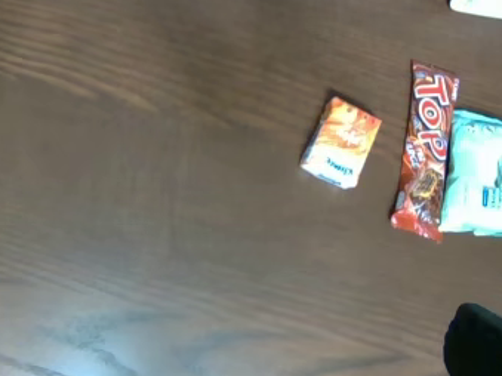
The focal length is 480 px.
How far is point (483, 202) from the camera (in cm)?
45.0
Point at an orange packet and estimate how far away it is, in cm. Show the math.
Position in the image: (348, 128)
Edge pixels: (325, 179), (358, 108)
Apparent span = √((358 - 325)² + (179 - 108)²) = 78 px
Physical span ≈ 7.7 cm
Distance from the camera = focal length · physical span / apparent span = 480 · 7.7 / 78 = 47.4 cm
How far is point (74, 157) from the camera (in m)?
0.46
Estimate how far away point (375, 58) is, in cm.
50.5
